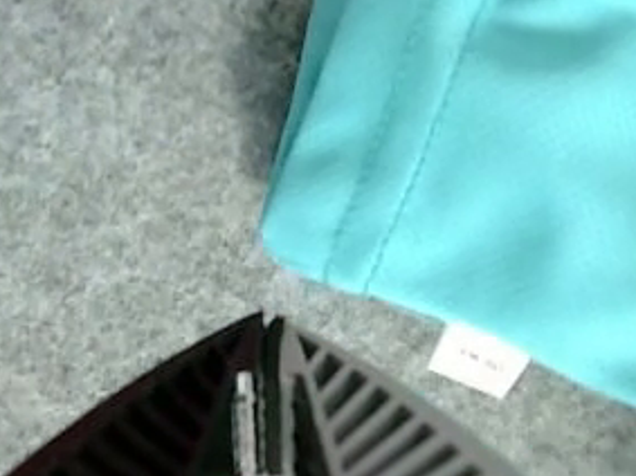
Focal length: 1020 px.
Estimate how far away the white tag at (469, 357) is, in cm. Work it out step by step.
Physical size: about 1.6 cm
Opposite edges: (436, 343), (518, 379)
Size in pixels = sqrt((518 - 436)^2 + (379 - 343)^2) = 90 px
Depth = focal length * physical size / size in pixels = 1020 * 1.6 / 90 = 18.1 cm
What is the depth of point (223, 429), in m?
0.114
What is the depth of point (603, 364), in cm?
16.7
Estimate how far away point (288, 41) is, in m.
0.171
